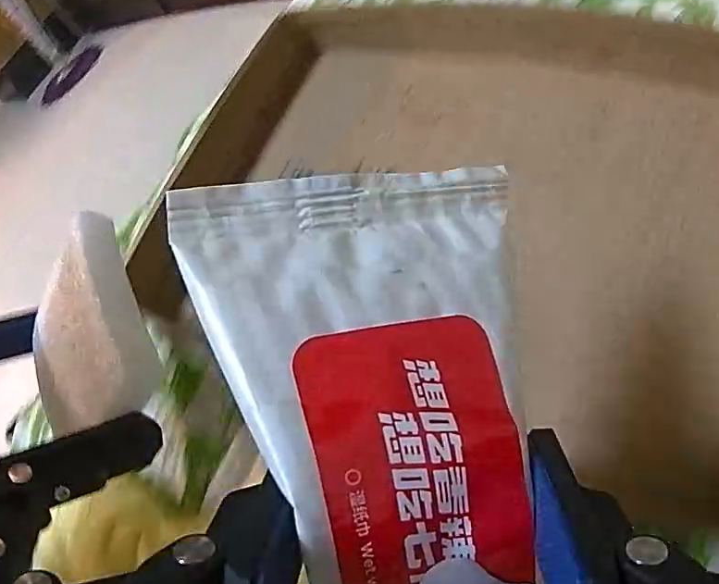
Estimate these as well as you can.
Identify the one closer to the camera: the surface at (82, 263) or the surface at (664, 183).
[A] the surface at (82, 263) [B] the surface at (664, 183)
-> [A]
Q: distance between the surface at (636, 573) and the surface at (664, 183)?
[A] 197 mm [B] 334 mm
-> [A]
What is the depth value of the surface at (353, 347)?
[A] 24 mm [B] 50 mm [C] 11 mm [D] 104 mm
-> [D]
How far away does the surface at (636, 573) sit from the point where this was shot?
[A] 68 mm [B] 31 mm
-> [A]
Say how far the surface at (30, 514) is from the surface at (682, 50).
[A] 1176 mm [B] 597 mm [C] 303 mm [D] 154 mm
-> [C]
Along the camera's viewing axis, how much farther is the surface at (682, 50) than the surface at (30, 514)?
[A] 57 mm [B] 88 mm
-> [B]
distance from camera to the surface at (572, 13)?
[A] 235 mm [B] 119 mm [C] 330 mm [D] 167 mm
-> [A]
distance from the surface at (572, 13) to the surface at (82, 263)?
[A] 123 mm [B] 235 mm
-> [B]
